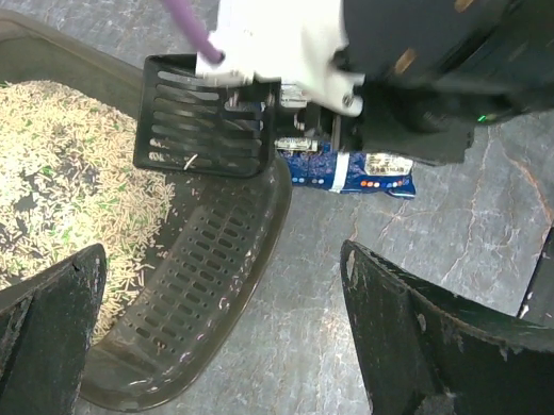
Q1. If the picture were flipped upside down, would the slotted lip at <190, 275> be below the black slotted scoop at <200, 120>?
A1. no

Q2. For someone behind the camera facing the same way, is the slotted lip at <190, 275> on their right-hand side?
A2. no

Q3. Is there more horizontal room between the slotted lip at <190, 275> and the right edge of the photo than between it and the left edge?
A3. yes

